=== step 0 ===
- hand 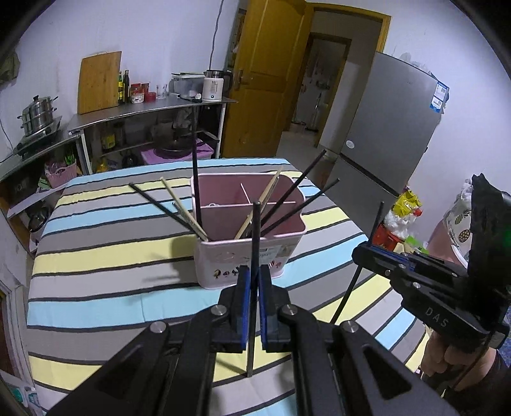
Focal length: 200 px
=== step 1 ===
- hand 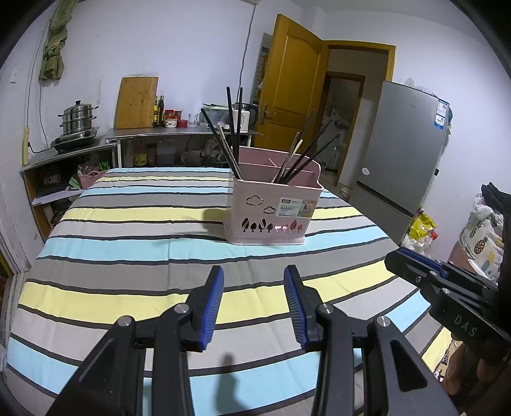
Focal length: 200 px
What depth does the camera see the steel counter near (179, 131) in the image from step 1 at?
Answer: 116.6 centimetres
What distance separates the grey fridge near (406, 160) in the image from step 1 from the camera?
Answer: 87.8 centimetres
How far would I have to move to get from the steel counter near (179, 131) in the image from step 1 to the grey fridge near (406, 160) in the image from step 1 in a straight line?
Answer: 146.6 centimetres
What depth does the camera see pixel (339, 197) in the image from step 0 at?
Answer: 125.4 centimetres
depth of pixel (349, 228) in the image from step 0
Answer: 43.8 centimetres
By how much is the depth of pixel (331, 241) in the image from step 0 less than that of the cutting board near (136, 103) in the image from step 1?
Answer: 72.5 centimetres
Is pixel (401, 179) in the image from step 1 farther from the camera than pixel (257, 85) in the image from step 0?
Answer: no
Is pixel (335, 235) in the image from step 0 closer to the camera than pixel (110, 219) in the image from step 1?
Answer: no
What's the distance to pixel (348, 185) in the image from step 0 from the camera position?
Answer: 117.6 centimetres
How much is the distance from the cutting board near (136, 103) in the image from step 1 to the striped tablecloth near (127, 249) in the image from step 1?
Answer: 146.7 centimetres
